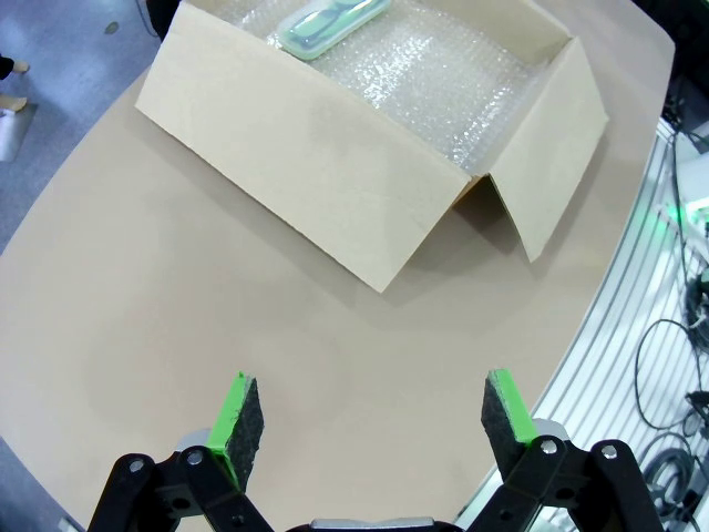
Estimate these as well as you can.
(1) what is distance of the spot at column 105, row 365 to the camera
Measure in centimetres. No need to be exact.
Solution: The spot at column 105, row 365 sits about 35 centimetres away.
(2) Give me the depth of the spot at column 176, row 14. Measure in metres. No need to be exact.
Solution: Somewhere near 0.33 metres.
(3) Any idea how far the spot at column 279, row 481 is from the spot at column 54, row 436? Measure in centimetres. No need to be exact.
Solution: That's roughly 26 centimetres.
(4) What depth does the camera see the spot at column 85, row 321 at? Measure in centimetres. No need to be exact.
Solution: Close to 36 centimetres.
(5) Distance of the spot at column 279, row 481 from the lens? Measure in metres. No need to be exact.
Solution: Approximately 0.35 metres.
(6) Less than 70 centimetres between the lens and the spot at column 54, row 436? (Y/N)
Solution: Y
